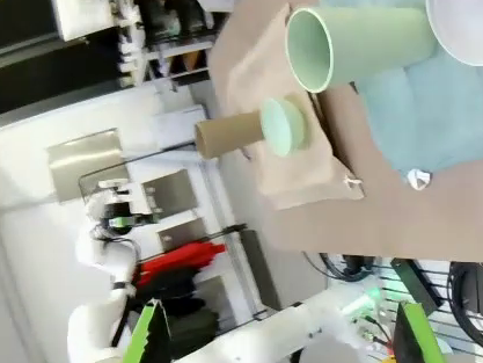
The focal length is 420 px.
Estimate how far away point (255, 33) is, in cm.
86.7
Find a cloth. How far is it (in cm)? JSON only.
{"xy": [441, 113], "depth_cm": 47.1}
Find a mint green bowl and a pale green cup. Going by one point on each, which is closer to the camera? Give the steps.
Mint green bowl: pixel (283, 121), depth ≈ 77.1 cm
Pale green cup: pixel (336, 45), depth ≈ 37.4 cm
Compare the depths: 37.4 < 77.1
Closer to the camera: pale green cup
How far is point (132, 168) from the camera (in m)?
4.042
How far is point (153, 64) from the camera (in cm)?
340.5
